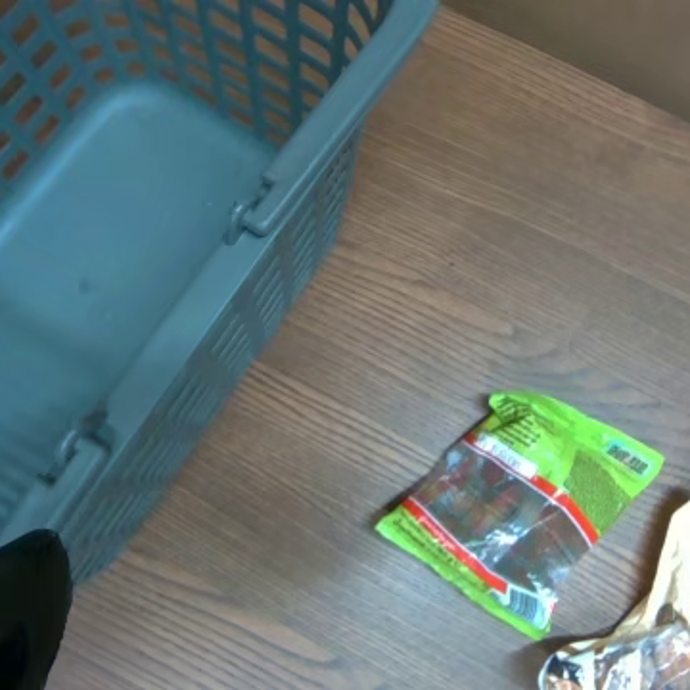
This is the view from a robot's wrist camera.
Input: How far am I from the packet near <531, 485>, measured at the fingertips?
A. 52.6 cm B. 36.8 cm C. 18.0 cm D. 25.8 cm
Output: B
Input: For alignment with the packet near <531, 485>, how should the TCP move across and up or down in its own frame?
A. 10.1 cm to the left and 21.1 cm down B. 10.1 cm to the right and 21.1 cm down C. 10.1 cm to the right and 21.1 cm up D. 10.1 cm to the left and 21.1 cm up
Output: B
